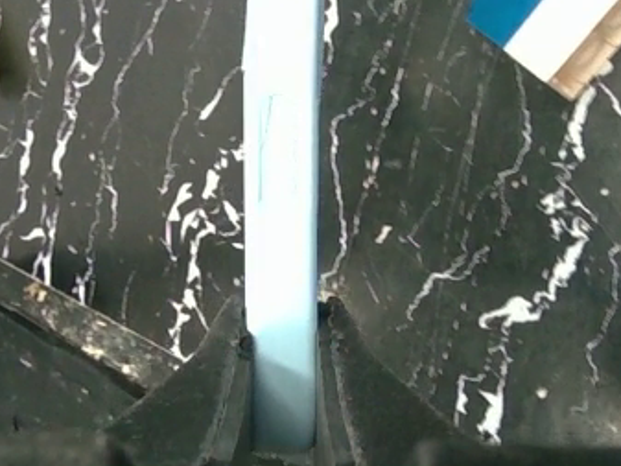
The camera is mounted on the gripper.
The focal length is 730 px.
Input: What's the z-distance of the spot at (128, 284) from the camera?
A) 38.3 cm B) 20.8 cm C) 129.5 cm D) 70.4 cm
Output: A
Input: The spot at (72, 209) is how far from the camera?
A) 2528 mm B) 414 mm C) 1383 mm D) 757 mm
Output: B
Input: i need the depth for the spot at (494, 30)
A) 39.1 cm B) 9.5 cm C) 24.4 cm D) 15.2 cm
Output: C
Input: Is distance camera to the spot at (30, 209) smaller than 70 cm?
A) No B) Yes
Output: B
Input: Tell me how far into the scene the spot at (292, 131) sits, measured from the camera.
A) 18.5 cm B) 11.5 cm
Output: B
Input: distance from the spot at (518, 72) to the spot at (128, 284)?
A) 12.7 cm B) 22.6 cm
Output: B
